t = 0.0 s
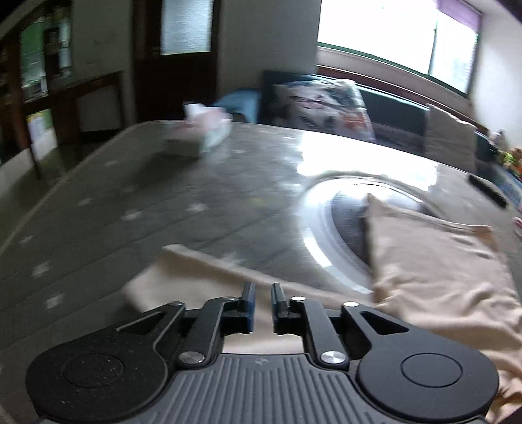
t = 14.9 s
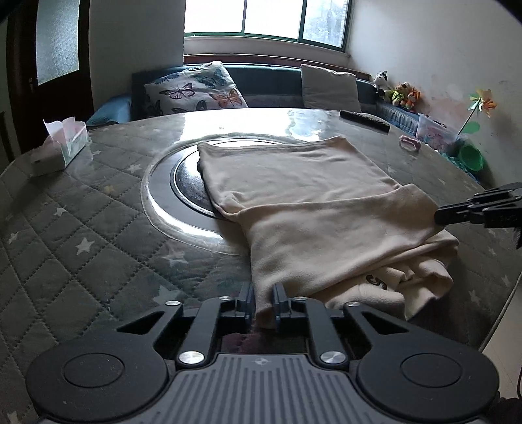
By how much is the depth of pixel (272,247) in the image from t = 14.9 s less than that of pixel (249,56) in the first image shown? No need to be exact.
136 cm
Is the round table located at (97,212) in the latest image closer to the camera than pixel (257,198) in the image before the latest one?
yes
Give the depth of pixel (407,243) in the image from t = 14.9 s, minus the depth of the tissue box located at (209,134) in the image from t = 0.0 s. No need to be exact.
-18 cm
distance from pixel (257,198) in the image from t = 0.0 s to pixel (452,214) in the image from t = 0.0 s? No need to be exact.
about 37 cm
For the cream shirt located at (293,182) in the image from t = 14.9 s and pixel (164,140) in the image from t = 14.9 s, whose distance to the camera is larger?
pixel (164,140) in the image from t = 14.9 s
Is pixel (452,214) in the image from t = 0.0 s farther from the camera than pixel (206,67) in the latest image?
no
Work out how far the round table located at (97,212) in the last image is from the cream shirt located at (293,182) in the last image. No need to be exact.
about 26 cm
